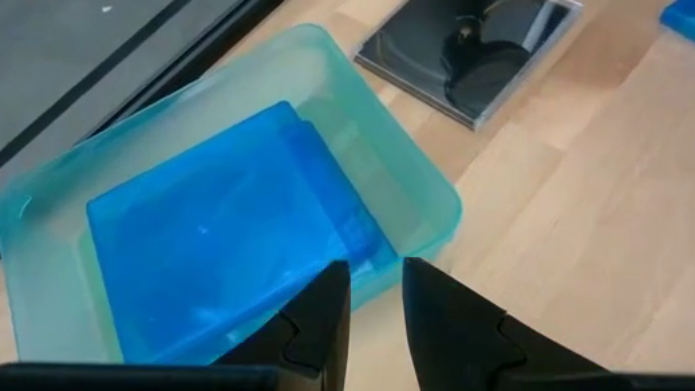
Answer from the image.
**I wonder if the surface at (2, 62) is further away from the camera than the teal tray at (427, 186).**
yep

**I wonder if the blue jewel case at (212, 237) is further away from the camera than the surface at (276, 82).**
nope

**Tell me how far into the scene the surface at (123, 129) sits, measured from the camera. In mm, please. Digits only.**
324

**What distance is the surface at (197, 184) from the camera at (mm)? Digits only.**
333

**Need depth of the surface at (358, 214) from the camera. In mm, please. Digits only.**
305

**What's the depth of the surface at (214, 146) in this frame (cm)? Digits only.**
34.0

